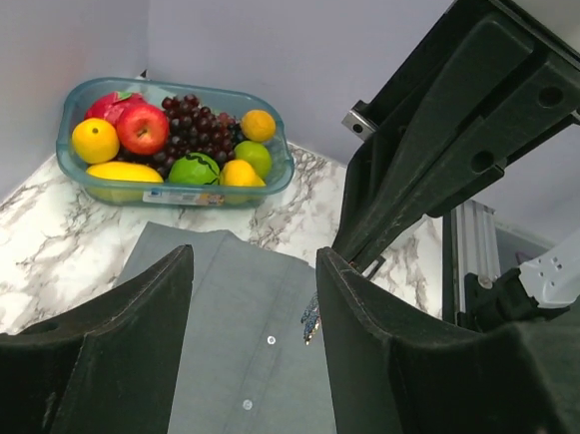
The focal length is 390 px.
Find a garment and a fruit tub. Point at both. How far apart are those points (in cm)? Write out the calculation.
Garment: pixel (251, 382), depth ~ 50.5 cm
Fruit tub: pixel (118, 193), depth ~ 57.9 cm
Gap across the image ~ 31.9 cm
Depth gap = 57.9 - 50.5 = 7.4 cm
Straight-line distance = sqrt(gap across the image**2 + depth gap**2) = sqrt(31.9**2 + 7.4**2) = 32.7 cm
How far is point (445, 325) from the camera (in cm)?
7.4
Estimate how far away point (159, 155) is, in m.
0.63
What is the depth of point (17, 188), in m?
0.59
